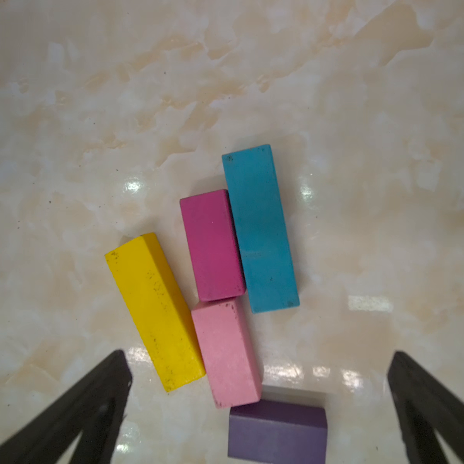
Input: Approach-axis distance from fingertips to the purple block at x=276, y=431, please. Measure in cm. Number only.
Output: 2.6
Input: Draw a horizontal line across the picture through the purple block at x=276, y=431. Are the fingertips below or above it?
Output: Above.
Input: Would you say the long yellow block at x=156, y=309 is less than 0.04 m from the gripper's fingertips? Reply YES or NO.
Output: NO.
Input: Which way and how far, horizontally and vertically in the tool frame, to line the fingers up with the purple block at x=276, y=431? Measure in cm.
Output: right: 0.8, down: 8.7
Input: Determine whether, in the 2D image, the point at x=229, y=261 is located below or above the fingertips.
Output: Above.
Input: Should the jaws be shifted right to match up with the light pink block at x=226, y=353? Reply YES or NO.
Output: NO.
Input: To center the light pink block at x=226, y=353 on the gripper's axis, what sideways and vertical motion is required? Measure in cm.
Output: left: 2.4, down: 4.9
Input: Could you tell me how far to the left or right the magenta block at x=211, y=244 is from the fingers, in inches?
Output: left: 1.3
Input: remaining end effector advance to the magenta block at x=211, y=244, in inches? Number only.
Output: 2.8
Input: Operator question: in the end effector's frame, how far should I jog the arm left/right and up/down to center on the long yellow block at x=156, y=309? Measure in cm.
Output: left: 6.7, down: 2.8
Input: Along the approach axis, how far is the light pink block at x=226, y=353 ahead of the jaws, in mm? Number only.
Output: 46
